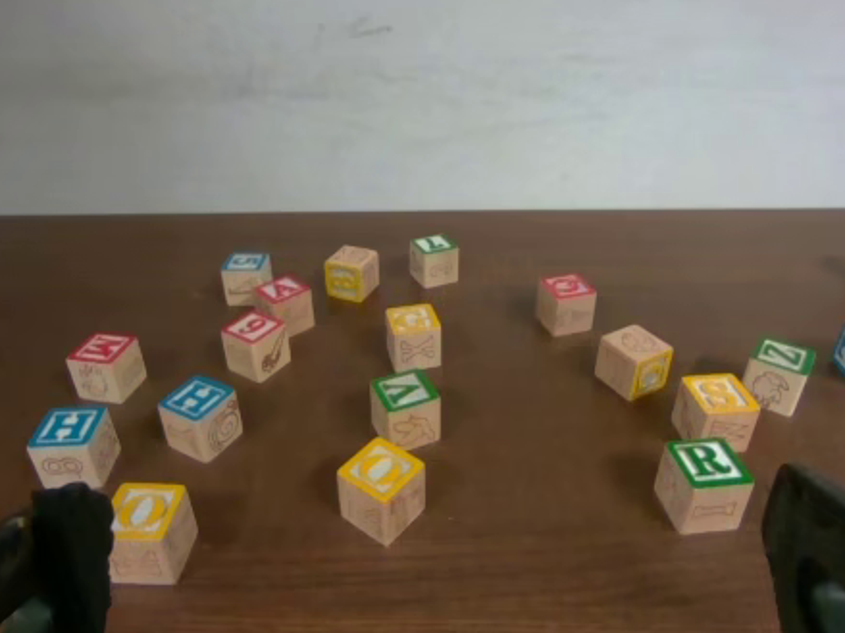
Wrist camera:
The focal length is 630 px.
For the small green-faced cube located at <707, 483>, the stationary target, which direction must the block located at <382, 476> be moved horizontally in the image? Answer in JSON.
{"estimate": "right"}
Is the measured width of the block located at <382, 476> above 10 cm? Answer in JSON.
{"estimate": false}
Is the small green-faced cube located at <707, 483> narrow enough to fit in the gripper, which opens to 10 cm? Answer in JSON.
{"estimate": true}
